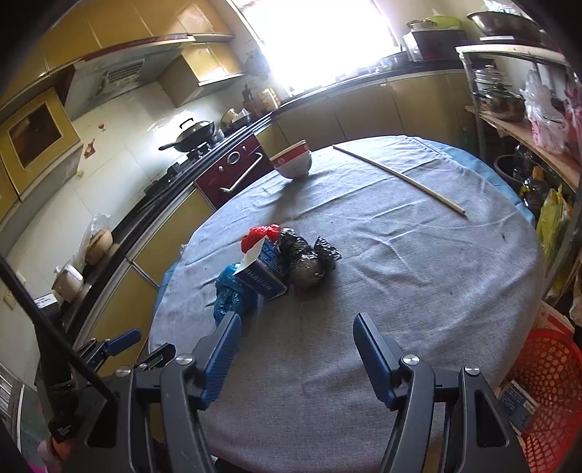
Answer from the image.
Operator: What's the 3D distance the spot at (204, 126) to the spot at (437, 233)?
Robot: approx 1.370 m
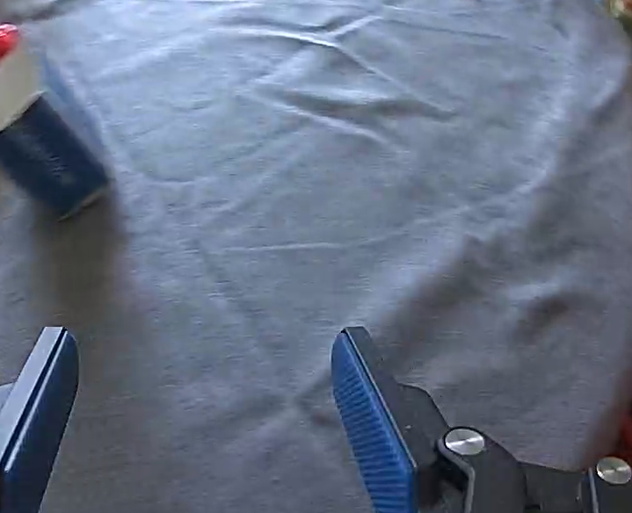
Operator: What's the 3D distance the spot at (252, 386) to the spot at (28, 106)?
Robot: approx 0.157 m
